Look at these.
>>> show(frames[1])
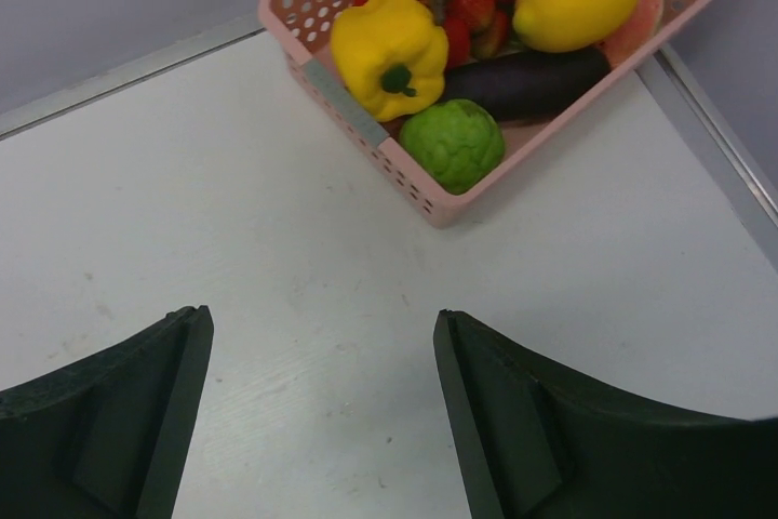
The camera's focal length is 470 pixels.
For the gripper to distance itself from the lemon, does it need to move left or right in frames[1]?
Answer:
left
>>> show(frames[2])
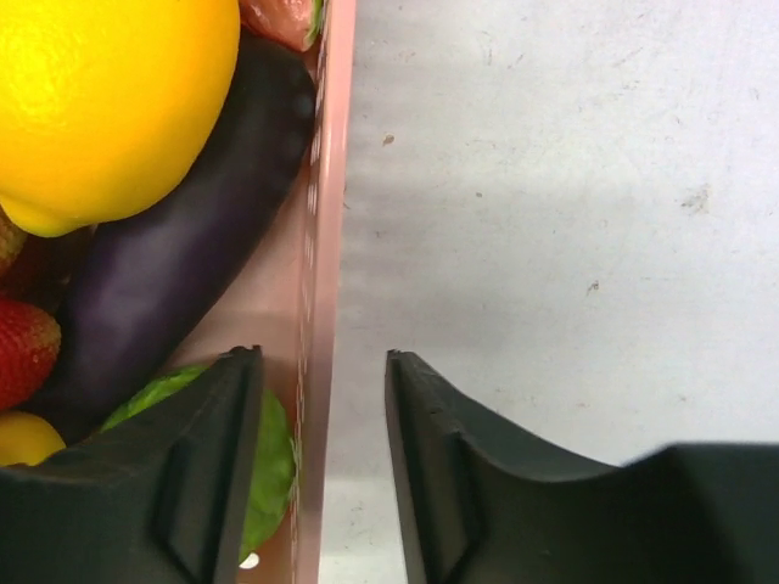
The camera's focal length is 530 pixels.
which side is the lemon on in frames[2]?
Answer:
left
